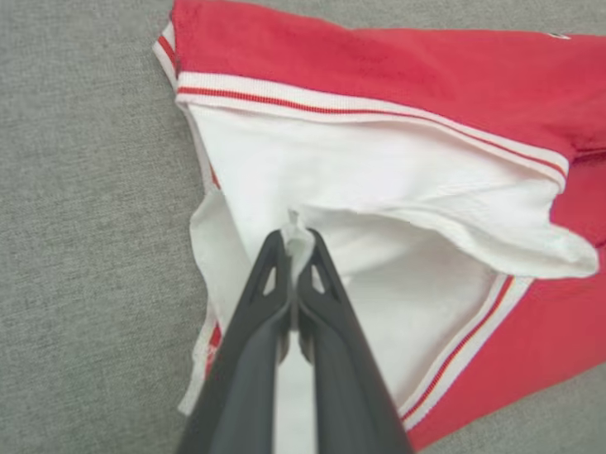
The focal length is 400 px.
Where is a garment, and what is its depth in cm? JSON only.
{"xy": [544, 181], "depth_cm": 16.4}
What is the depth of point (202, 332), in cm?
15.6
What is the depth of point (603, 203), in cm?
20.3
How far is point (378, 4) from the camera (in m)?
0.215
